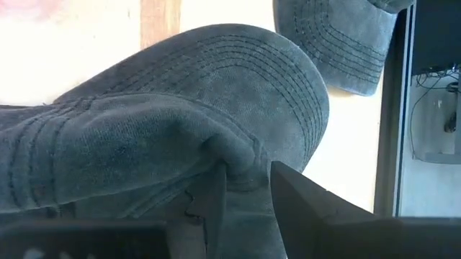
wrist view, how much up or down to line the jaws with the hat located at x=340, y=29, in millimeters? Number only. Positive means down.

-67

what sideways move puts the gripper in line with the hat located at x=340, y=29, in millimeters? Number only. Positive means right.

78

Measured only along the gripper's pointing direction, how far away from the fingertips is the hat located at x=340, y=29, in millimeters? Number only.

108

